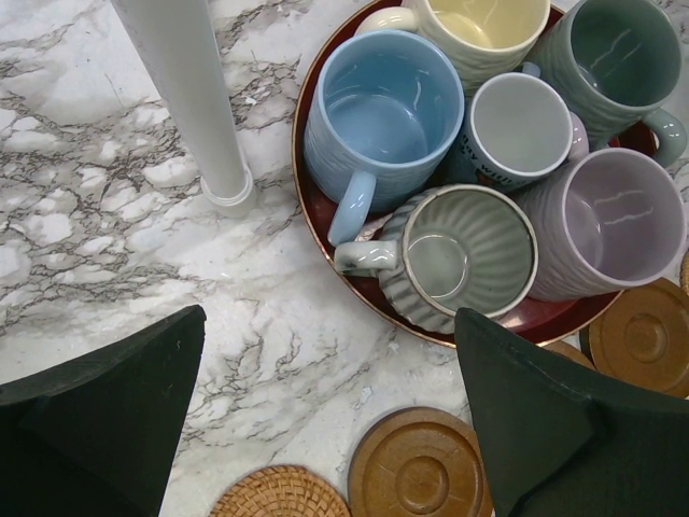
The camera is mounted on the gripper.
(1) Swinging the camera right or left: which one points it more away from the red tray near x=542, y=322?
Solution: Left.
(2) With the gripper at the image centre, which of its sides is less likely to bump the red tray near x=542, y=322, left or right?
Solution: Left.
